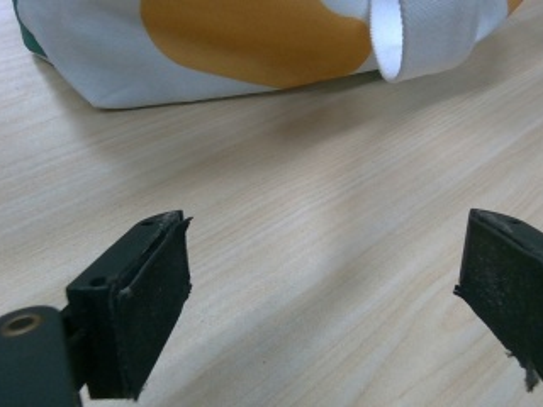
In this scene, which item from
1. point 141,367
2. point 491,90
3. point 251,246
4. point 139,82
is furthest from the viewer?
point 491,90

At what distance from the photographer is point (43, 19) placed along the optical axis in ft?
0.559

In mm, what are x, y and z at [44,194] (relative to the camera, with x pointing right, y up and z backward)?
(-95, 4, -160)

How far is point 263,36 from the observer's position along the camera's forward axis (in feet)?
0.532

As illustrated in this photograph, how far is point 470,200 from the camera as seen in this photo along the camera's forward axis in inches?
6.98

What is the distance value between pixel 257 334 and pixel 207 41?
12.7 centimetres

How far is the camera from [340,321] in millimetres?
138

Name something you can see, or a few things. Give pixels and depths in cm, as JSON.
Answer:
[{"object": "bag", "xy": [218, 43], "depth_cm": 16.8}]

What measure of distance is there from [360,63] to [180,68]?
3.52 inches

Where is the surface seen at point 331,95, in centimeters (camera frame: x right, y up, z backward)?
(3.6, 6.3, -21.5)

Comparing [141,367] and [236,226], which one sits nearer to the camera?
[141,367]

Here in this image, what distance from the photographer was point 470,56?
0.256m

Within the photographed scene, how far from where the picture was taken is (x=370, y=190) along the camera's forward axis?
17.6cm

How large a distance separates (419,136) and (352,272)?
0.321ft

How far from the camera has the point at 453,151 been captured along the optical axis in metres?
0.197

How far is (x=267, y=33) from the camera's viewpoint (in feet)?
0.528

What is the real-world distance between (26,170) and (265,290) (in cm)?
11.7

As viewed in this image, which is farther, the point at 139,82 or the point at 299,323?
the point at 139,82
